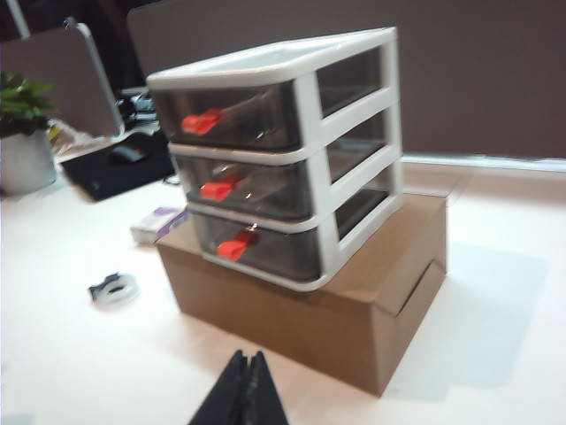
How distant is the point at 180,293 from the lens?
0.417 metres

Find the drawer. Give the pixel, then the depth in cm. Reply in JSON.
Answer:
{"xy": [283, 159], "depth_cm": 25.2}

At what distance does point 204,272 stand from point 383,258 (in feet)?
0.536

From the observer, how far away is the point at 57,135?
1197mm

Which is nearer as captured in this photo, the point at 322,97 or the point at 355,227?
the point at 322,97

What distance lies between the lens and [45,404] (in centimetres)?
35.4

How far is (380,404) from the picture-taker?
30.4 centimetres

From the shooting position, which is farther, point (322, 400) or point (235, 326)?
point (235, 326)

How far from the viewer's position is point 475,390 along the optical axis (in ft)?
0.992

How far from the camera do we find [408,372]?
0.325 metres

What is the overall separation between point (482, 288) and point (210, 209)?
0.277 metres

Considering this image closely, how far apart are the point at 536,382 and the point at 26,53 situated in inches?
55.41

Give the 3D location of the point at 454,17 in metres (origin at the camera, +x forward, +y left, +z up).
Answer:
(0.563, -0.231, 0.270)

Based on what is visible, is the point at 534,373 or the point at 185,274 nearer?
the point at 534,373

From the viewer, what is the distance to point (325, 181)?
10.66 inches

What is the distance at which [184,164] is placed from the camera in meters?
0.316

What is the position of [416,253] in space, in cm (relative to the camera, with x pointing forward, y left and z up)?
(33.3, -10.7, -3.5)
